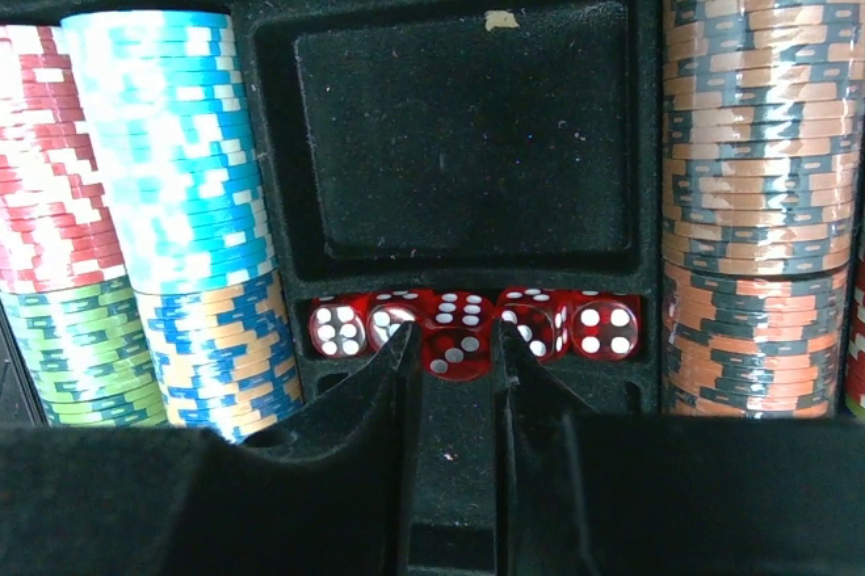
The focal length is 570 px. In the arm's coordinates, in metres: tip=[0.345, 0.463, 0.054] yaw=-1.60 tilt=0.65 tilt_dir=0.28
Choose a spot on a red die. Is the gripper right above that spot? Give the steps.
Red die: at (458, 356)
Spot straight below the gripper: (457, 333)
Gap right in the image ≈ 0.000 m
Gap up in the image ≈ -0.006 m
Image right, in the arm's axes = (cos(yaw), sin(yaw)) = (cos(-1.60), sin(-1.60)) = (-0.029, -1.000)
Image up, in the arm's axes = (-sin(yaw), cos(yaw)) = (1.000, -0.029)
Move = gap right × image right + gap up × image up = 0.000 × (-0.029, -1.000) + (-0.006) × (1.000, -0.029) = (-0.006, 0.000) m
New position = tip + move = (0.345, 0.463) + (-0.006, 0.000) = (0.339, 0.463) m
Distance to move = √((-0.006)² + 0.000²) = 0.006 m
Lined up (within 0.02 m)? 0.006 < 0.02, so yes
